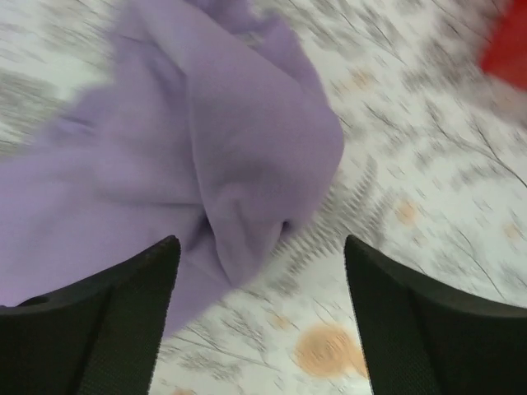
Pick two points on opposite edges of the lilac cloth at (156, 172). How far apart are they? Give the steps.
True size ~ 16.5 cm
Endpoints: (72, 107), (265, 258)
Size in the image = sqrt((265 - 72)**2 + (258 - 107)**2) = 245 px
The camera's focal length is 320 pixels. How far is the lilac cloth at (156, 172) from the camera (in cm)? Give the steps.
Depth = focal length * true size / size in the image = 320 * 16.5 / 245 = 21.6 cm
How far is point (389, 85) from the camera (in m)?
0.21
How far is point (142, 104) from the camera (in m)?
0.21
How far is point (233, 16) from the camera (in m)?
0.20
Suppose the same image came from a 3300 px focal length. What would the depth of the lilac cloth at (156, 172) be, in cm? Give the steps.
Depth = focal length * true size / size in the image = 3300 * 16.5 / 245 = 222.2 cm
